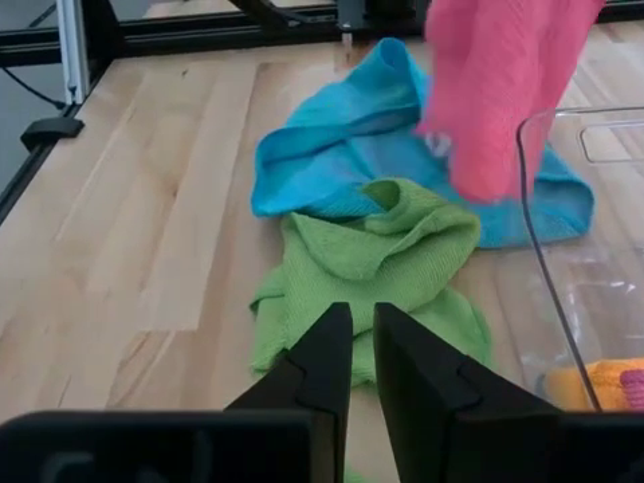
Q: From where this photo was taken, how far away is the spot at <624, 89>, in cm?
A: approximately 43cm
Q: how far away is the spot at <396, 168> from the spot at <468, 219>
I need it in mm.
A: approximately 133mm
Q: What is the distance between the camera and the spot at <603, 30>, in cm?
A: approximately 52cm
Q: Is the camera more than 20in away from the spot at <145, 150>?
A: no
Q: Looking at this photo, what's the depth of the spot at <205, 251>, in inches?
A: approximately 13in
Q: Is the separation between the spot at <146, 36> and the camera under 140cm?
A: yes
